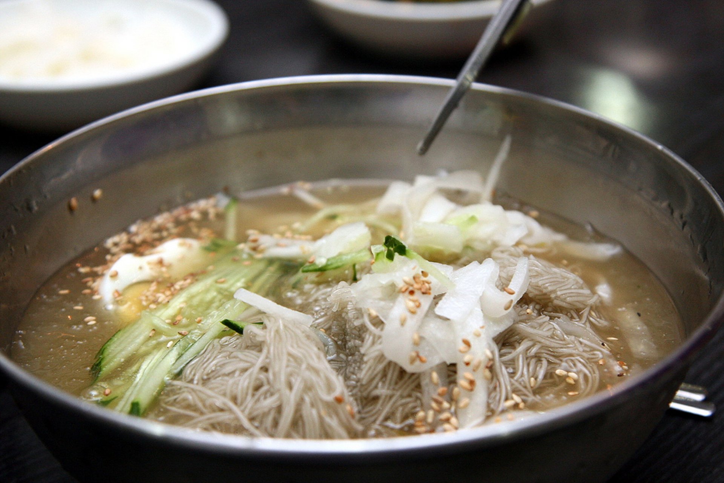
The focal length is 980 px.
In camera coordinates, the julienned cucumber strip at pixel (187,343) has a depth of 25.7 centimeters.
